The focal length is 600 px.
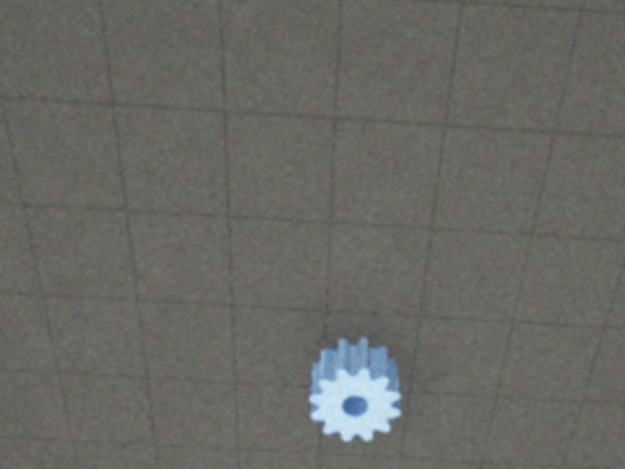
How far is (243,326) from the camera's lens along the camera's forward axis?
8.35 inches

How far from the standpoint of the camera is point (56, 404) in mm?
230

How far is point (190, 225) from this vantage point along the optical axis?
7.84 inches

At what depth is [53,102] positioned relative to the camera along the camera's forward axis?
0.188 meters

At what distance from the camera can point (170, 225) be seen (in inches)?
7.86

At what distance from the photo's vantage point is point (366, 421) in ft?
0.658

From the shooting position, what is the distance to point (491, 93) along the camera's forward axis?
177 millimetres
